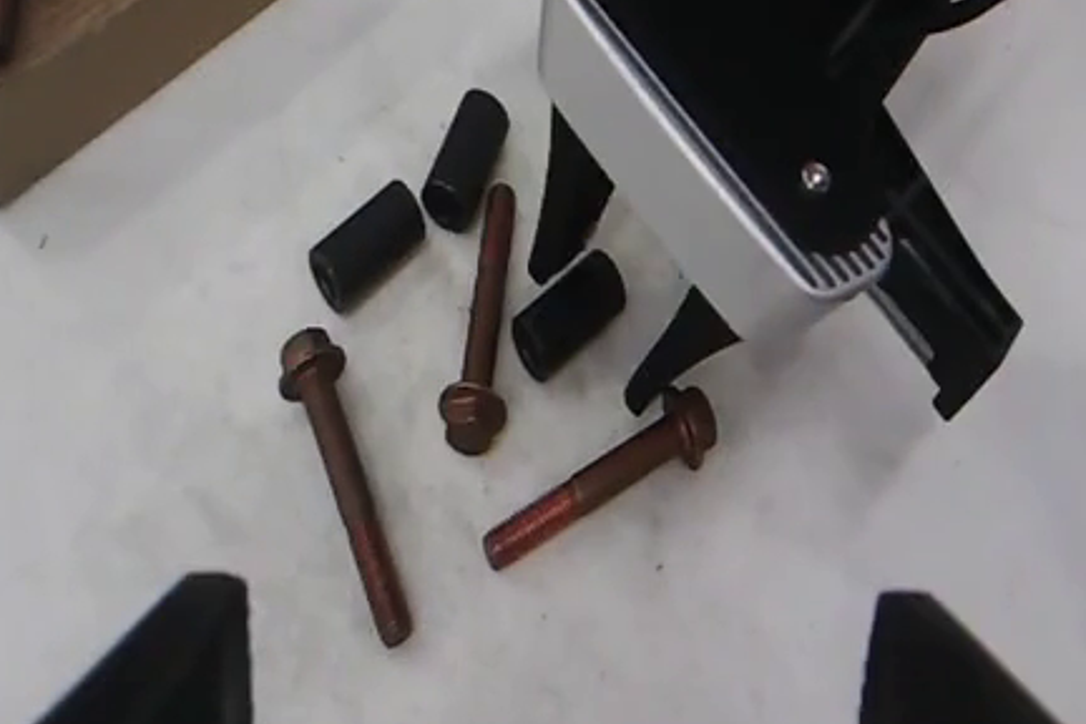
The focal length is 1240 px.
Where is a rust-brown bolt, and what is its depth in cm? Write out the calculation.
Position in the image: (310, 360)
Edges: (301, 334), (380, 638)
Apparent size = √((380 - 301)² + (638 - 334)²) = 314 px
Actual size ≈ 7.6 cm
Distance = focal length × actual size / apparent size = 1240 × 7.6 / 314 = 30.0 cm
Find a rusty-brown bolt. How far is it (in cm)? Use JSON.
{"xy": [473, 408], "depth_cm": 29.7}
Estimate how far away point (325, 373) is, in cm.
30.4
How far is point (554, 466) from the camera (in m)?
0.304
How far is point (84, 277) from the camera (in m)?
0.320
